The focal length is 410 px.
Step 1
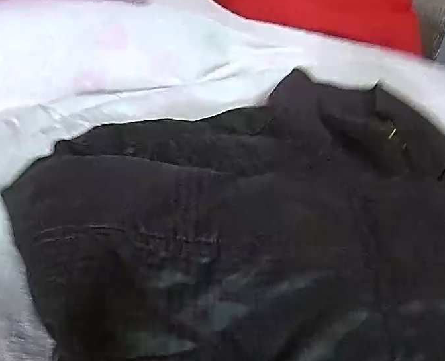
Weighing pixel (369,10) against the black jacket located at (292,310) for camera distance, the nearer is the black jacket located at (292,310).
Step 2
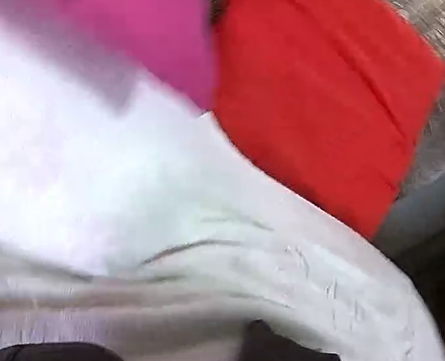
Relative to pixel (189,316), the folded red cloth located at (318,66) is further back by 27.6 centimeters.
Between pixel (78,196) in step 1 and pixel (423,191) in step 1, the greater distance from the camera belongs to pixel (423,191) in step 1.
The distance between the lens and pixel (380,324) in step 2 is 50.2 centimeters.
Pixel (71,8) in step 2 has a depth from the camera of 17.6 centimeters.
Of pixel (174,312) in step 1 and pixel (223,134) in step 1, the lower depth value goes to pixel (174,312) in step 1.
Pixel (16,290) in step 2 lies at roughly 20.5 centimeters from the camera.
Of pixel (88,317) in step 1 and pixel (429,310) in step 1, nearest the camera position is pixel (88,317) in step 1.
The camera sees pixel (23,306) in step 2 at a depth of 20.0 centimeters.
